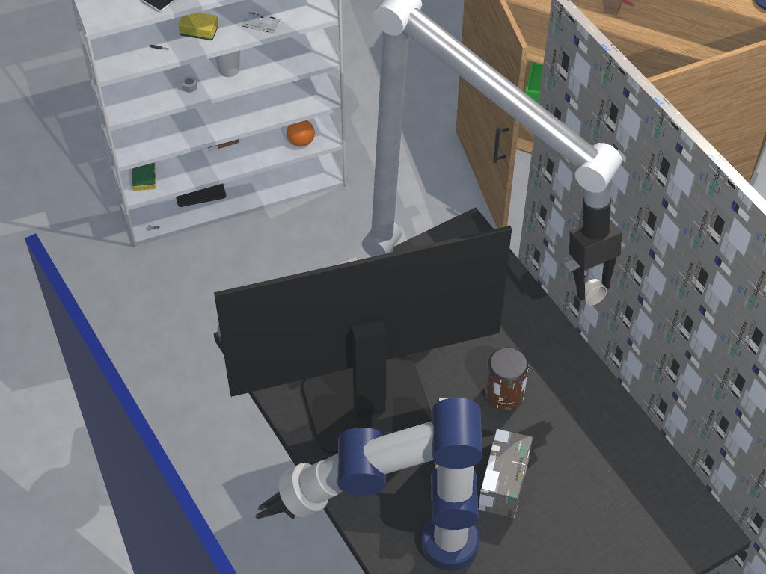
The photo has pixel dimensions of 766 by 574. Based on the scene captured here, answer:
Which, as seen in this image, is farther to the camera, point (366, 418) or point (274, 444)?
point (274, 444)

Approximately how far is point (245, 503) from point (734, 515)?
1.279 meters

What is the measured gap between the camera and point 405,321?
99.75 inches

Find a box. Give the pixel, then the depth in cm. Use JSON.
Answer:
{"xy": [505, 473], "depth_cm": 256.0}

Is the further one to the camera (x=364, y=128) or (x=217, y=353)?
(x=364, y=128)

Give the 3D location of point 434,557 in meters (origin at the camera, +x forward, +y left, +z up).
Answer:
(2.515, -0.090, -0.469)

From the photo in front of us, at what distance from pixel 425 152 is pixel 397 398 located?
66.83 inches

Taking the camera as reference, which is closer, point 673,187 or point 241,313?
point 241,313

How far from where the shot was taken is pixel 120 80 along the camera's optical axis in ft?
11.757

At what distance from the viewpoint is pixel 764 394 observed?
8.507 feet

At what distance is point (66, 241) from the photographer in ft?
13.494

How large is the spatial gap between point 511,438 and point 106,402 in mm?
731

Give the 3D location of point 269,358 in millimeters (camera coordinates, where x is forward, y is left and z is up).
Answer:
(2508, 196, -124)

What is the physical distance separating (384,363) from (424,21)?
0.631m

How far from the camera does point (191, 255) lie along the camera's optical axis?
4.085 m

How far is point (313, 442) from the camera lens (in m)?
2.685

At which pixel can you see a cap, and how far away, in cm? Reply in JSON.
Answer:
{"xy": [594, 291], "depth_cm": 258.0}

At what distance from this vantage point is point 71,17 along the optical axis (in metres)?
4.637

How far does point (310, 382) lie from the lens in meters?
2.750
